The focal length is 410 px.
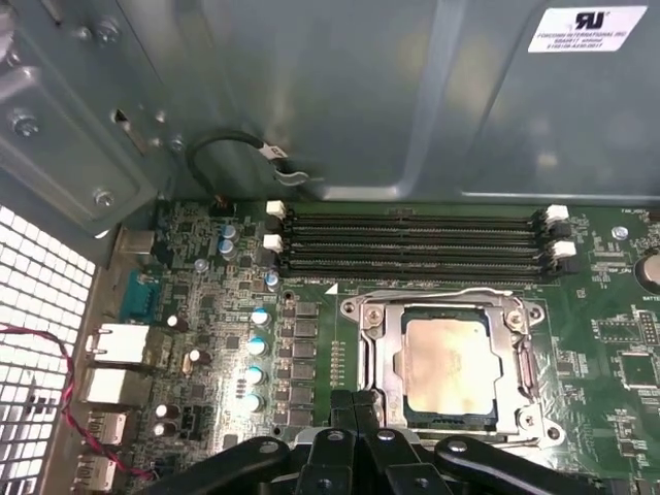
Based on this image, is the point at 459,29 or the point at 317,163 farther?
the point at 317,163

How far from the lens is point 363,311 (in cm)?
20.6

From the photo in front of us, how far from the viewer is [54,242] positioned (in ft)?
0.526

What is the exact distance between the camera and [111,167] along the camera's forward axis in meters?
0.159

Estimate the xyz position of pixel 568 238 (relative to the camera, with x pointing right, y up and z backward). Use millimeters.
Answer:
(131, 7, -220)

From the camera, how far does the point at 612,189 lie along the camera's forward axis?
0.705 ft

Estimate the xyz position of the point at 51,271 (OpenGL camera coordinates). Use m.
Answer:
(-0.109, -0.008, -0.159)

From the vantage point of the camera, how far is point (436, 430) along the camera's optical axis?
0.181m

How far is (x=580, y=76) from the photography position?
0.488ft

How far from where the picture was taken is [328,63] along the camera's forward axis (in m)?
0.151

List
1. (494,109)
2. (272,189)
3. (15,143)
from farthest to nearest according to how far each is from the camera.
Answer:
1. (272,189)
2. (494,109)
3. (15,143)

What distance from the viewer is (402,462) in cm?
10.2

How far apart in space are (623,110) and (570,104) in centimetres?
2.2

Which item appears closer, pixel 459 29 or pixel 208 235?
pixel 459 29

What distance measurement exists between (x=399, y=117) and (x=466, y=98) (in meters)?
0.028

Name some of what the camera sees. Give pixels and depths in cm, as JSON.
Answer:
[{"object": "case wall", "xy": [360, 94], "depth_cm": 16.5}, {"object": "silvery cpu cover", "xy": [380, 345], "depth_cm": 19.8}]

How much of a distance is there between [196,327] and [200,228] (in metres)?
0.057

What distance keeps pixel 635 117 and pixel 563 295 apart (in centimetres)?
8.9
